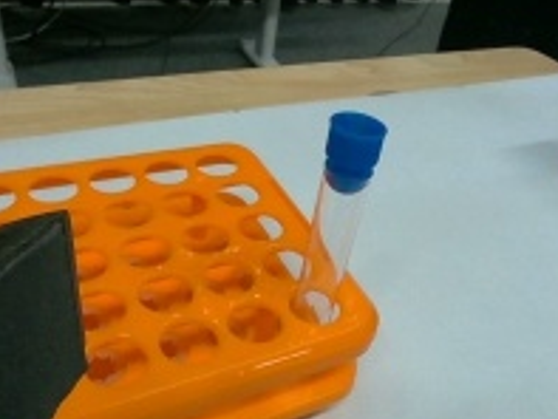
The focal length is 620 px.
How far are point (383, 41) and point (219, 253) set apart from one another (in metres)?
2.16

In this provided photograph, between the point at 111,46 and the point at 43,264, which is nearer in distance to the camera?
the point at 43,264

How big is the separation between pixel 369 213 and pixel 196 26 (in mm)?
1885

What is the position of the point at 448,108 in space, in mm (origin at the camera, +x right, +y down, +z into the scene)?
(129, -76, 459)

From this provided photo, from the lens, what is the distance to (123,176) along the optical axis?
0.26 meters

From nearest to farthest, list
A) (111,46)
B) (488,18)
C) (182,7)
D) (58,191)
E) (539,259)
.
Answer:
(58,191) < (539,259) < (488,18) < (111,46) < (182,7)

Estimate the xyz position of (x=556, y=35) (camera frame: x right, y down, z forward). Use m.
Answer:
(0.593, -0.373, 1.271)

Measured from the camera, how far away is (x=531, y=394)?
0.823ft

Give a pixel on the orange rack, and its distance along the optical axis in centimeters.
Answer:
(148, 298), 21.0 centimeters

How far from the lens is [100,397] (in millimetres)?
173

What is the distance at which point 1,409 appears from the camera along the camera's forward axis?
0.228ft

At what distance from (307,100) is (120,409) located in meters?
0.35

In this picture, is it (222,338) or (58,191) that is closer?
(222,338)

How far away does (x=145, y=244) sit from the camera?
227 millimetres

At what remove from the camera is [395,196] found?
35.6cm

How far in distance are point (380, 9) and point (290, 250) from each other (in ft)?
8.10

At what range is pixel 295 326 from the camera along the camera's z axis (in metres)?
0.20

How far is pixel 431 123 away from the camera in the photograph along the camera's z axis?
43.8 centimetres
